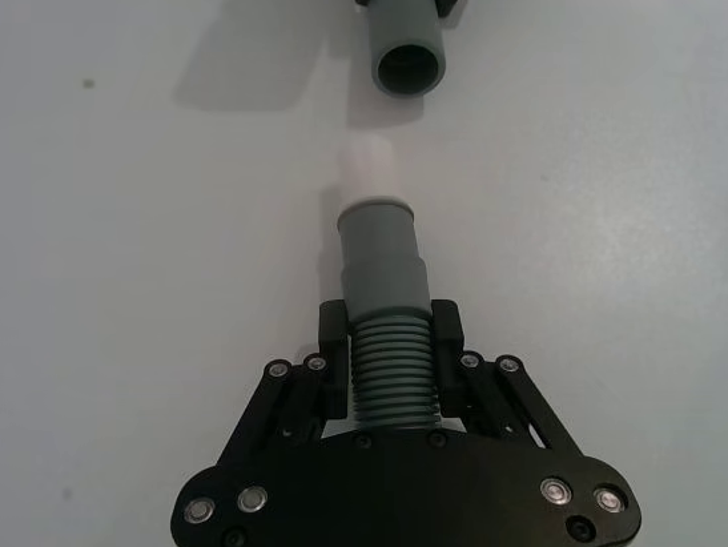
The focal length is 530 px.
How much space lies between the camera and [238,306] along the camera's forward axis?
152 mm

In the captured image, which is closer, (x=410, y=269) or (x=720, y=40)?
(x=410, y=269)

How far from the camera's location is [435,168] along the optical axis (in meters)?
0.18

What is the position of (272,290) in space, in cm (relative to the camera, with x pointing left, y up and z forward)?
(2.7, -0.5, 15.5)

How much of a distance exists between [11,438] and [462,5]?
23.3 centimetres

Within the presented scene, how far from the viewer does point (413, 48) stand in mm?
195

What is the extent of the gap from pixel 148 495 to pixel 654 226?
17.3 centimetres

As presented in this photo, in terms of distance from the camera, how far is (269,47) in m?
0.21

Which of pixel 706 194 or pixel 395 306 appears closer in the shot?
pixel 395 306

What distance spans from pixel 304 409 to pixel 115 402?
5.0 cm

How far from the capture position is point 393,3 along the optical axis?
18.6 centimetres

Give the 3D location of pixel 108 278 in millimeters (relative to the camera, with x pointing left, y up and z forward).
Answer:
(75, -2, 153)

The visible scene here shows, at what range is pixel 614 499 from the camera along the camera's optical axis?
98 mm

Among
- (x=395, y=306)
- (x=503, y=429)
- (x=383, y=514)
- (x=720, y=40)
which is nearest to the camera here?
(x=383, y=514)

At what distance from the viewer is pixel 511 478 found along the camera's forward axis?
0.10 meters

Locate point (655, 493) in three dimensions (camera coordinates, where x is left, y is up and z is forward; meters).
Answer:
(-0.075, -0.056, 0.134)

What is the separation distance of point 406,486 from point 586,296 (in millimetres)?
95

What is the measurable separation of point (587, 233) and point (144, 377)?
0.470 ft

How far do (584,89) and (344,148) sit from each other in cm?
10.6

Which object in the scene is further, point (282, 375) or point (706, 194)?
point (706, 194)

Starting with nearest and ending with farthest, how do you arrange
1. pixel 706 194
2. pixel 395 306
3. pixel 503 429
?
pixel 503 429 < pixel 395 306 < pixel 706 194

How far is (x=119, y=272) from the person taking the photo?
15.5 centimetres

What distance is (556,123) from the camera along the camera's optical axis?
0.20 m
